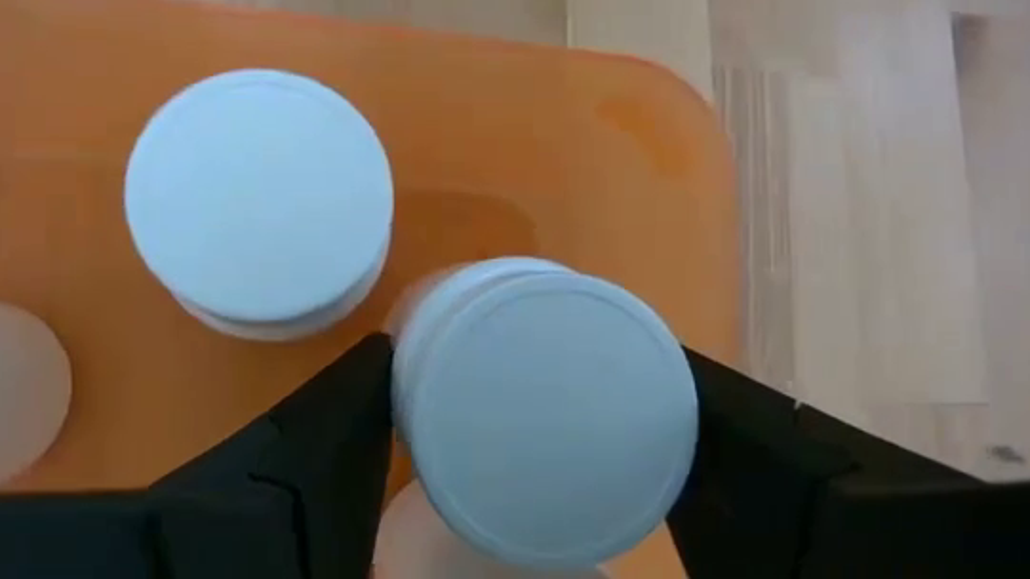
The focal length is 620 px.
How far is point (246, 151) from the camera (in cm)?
7.8
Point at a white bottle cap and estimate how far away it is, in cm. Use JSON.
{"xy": [257, 179], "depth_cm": 7.8}
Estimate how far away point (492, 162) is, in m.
0.157
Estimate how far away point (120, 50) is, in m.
0.142
